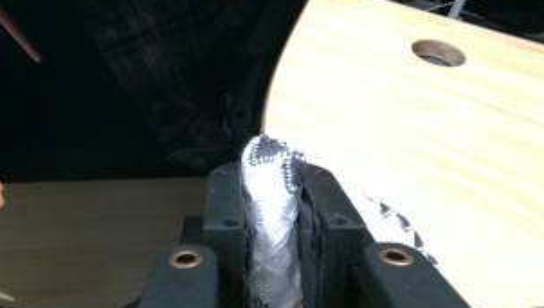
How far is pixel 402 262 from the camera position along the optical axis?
6.9 centimetres

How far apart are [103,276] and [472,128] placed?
280 mm

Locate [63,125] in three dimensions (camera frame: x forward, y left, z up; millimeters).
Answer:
(127, 71, 10)

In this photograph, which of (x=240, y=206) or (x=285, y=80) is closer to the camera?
(x=240, y=206)

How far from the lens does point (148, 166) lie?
0.14m

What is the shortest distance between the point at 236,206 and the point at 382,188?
191 mm

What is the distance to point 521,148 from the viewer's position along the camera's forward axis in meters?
0.30

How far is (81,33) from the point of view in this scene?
0.368 ft

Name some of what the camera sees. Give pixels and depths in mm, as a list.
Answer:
- patterned cloth [267, 249]: 90 mm

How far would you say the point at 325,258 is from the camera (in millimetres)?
78

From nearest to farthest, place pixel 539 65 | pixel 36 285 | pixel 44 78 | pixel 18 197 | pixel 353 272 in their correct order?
1. pixel 353 272
2. pixel 44 78
3. pixel 18 197
4. pixel 36 285
5. pixel 539 65

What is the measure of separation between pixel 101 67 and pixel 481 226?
0.23m

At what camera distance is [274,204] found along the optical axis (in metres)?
0.09

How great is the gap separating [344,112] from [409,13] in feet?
0.69

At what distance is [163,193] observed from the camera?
0.15 metres

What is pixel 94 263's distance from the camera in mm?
162

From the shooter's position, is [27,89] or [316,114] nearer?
[27,89]

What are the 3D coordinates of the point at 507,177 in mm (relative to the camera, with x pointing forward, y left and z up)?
(278, -157, -16)
